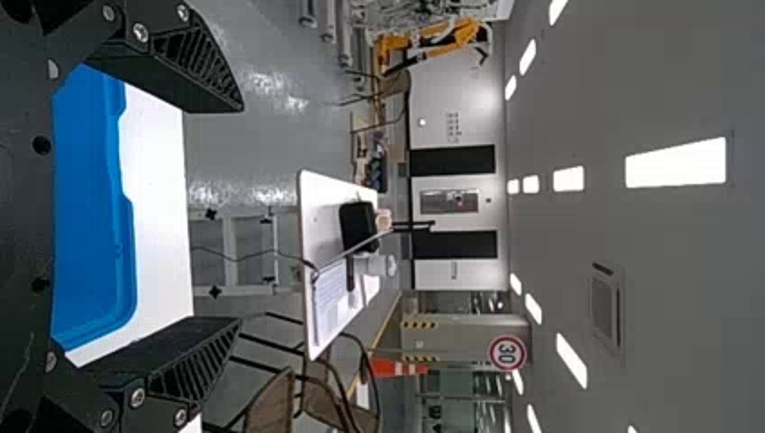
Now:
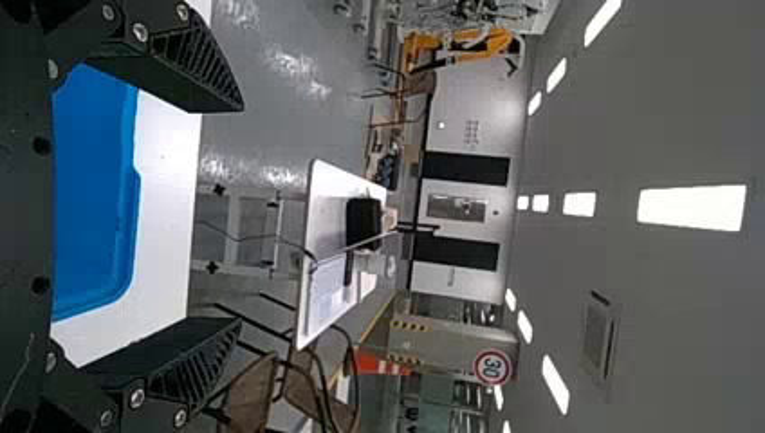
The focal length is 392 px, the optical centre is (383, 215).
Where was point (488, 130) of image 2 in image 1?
[468, 121]
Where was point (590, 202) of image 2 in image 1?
[579, 176]
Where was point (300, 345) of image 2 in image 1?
[313, 355]
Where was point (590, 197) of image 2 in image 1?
[578, 171]
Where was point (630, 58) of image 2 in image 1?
[596, 30]
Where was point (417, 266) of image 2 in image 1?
[419, 264]
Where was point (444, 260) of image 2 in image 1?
[444, 255]
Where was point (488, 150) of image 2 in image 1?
[471, 140]
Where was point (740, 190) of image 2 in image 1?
[720, 142]
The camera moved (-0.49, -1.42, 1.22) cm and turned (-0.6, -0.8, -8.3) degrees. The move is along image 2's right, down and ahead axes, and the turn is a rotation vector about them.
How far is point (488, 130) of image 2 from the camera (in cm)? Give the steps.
Same point in image 1: (468, 121)
Lens distortion: small
Corrected for the turn = (468, 121) rotated by (0.6, 0.8, 8.3) degrees = (487, 130)
Parallax in x = 487 - 488 = -1 px, too small to triangulate
Depth ≈ 866.0 cm
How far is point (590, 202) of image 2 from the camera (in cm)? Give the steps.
Same point in image 1: (579, 176)
Lens distortion: small
Corrected for the turn = (579, 176) rotated by (0.6, 0.8, 8.3) degrees = (590, 201)
Parallax in y = 201 - 202 = -1 px, too small to triangulate
Depth ≈ 470.0 cm
